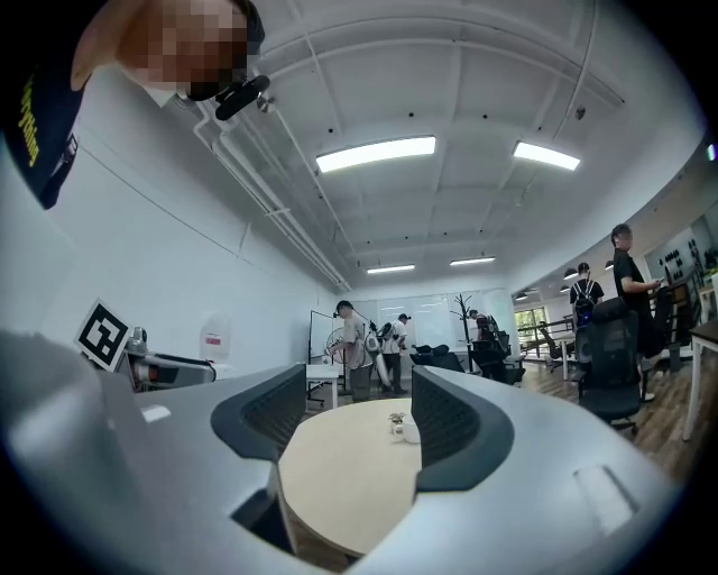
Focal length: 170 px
Relative to the camera, is the spot at pixel (x=435, y=257) farther off than the spot at pixel (x=489, y=356)?
A) Yes
B) No
A
At what distance from the camera does the spot at pixel (x=213, y=293) appear?
A) 8.6 ft
B) 5.2 ft
B
Which is the more distant of the spot at pixel (x=404, y=418) and the spot at pixel (x=373, y=301)?
A) the spot at pixel (x=373, y=301)
B) the spot at pixel (x=404, y=418)
A
how far away is the spot at pixel (x=285, y=328) from the camera in this shot
A) 3.3 ft
B) 2.0 ft
C) 5.6 ft
D) 9.3 ft
D
Please tell me the depth of the spot at pixel (x=387, y=189) as seen from the camera.
A) 17.7 ft
B) 9.8 ft
B
Distance from the spot at pixel (x=373, y=301) to the spot at pixel (x=435, y=257)?
A) 8.3 ft
B) 5.5 ft
C) 12.4 ft
A
Between the spot at pixel (x=213, y=293) and the spot at pixel (x=489, y=356), how far is it?
A) 5.7 ft
B) 11.1 ft
B
